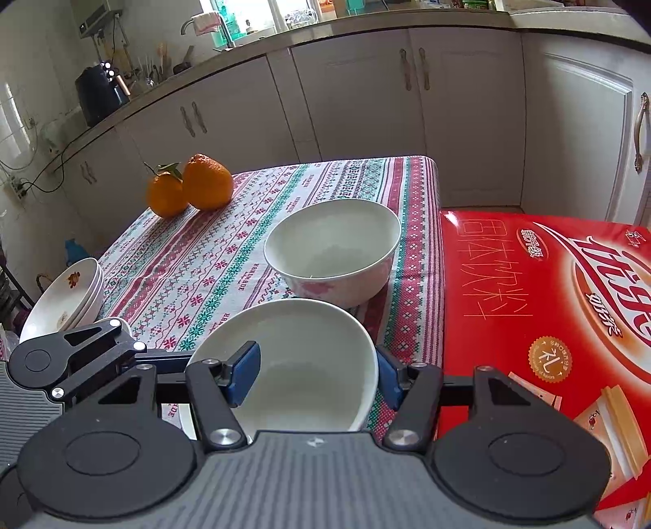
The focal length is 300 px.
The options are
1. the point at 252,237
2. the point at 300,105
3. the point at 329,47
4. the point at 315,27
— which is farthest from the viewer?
the point at 300,105

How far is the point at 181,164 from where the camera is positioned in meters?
1.17

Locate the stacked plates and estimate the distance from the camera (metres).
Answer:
(65, 293), 0.363 metres

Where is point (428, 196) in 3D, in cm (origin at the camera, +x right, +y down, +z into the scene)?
(13.6, -9.9, 33.9)

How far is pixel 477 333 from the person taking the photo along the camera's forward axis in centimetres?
20.8

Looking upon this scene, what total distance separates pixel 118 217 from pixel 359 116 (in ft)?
4.71

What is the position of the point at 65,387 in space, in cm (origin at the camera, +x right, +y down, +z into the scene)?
(-12.8, 5.5, 10.8)

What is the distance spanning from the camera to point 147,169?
121.5 centimetres

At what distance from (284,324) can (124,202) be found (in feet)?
5.46

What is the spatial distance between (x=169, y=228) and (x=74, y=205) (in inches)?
67.64

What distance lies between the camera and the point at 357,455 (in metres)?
0.05

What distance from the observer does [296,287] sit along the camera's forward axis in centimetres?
22.0

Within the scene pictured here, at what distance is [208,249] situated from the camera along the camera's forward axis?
1.233ft

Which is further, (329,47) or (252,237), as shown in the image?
(329,47)

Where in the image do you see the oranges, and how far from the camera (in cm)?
[208,183], 42.0 cm

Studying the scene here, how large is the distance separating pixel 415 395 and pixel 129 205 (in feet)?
5.72

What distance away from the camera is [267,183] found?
48.2 cm

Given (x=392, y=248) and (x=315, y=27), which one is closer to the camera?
(x=392, y=248)

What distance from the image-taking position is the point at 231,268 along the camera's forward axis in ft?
1.09

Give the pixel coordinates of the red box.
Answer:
[549, 305]

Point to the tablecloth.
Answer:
[195, 277]
